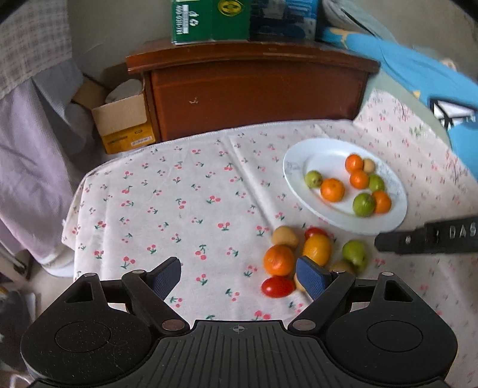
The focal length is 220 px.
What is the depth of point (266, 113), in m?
0.388
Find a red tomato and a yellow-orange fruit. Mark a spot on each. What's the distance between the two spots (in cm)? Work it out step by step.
Red tomato: at (278, 287), depth ≈ 18.9 cm
Yellow-orange fruit: at (317, 249), depth ≈ 20.3 cm
Offset in the image plane ≈ 5.0 cm
Depth offset = 20.3 - 18.9 = 1.4 cm
Total distance = √(offset in the image plane² + depth offset²) = √(5.0² + 1.4²) = 5.2 cm
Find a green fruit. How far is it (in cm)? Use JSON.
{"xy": [354, 252], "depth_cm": 20.6}
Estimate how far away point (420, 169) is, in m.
0.324
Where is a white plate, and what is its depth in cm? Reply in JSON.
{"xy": [323, 155], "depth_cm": 34.4}
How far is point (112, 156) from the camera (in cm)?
47.0
